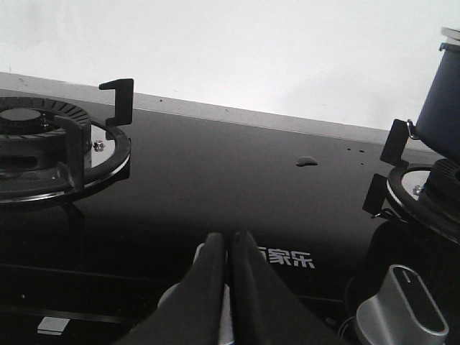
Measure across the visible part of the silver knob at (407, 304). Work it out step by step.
Physical size ~ 3.8 cm
Endpoints: (359, 304), (437, 304)
Size in pixels = 437 - 359 = 78 px
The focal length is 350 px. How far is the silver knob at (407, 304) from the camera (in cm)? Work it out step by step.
Depth = focal length * physical size / size in pixels = 350 * 3.8 / 78 = 17.1 cm
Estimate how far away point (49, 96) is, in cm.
46.6
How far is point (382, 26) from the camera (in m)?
0.52
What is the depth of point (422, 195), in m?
0.34
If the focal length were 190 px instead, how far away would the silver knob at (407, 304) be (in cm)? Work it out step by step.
Depth = focal length * physical size / size in pixels = 190 * 3.8 / 78 = 9.3 cm
